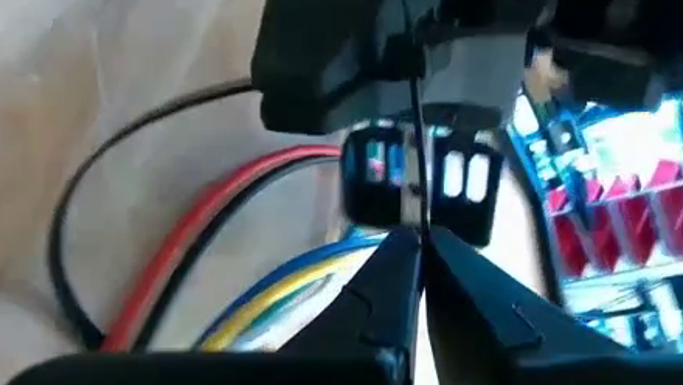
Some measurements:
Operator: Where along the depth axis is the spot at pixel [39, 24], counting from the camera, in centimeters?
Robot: 13.6 cm
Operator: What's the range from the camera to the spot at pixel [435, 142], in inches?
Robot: 6.3 in
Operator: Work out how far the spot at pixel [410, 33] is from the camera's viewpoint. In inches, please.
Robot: 3.7 in
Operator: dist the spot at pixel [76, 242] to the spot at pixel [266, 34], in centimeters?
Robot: 8.0 cm
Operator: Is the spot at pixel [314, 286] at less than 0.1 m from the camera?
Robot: no
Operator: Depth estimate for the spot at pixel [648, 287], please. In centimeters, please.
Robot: 319.1 cm
